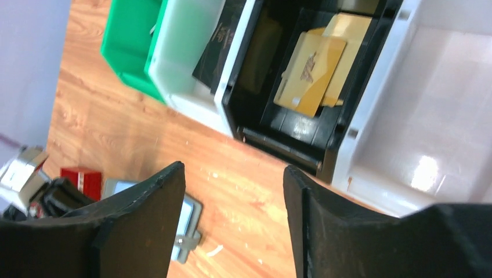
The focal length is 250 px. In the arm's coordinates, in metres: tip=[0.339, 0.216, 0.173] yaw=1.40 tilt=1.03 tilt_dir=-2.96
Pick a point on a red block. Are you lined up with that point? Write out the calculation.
Red block: at (84, 176)
Going straight down, the gripper lands at: (308, 160)
Error right in the image: about -0.421 m
Error up in the image: about -0.033 m
Image right, in the arm's axes = (cos(yaw), sin(yaw)) = (cos(1.40), sin(1.40)) = (0.170, 0.985)
Image up, in the arm's axes = (-sin(yaw), cos(yaw)) = (-0.985, 0.170)
Move = error right * image right + error up * image up = -0.421 * (0.170, 0.985) + (-0.033) * (-0.985, 0.170) = (-0.039, -0.420) m
New position = tip + move = (0.339, 0.216) + (-0.039, -0.420) = (0.300, -0.204) m
Distance to move = sqrt((-0.039)^2 + (-0.420)^2) = 0.422 m
Lined up (within 0.02 m)? 0.422 >= 0.02, so no
